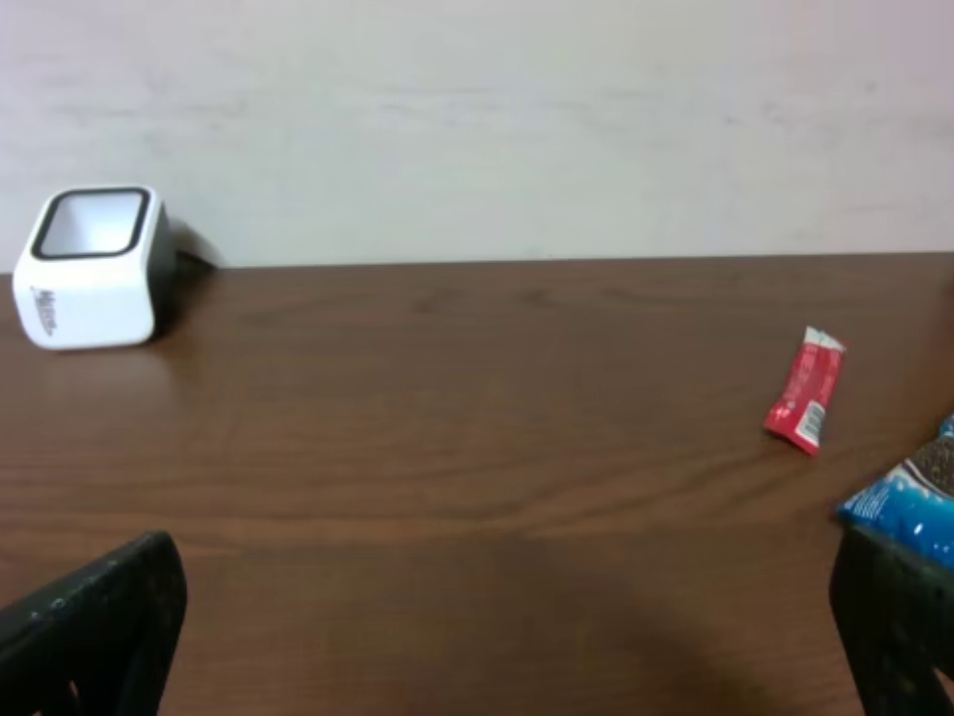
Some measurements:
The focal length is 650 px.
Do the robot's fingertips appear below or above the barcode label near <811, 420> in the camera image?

below

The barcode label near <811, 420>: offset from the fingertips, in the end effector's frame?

19.2 centimeters to the right, 13.1 centimeters down, 27.6 centimeters forward

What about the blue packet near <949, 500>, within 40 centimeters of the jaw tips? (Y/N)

Y

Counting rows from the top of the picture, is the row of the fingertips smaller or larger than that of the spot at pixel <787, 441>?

larger

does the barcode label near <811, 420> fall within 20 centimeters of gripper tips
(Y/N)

N

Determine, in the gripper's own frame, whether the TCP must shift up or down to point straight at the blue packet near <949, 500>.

down

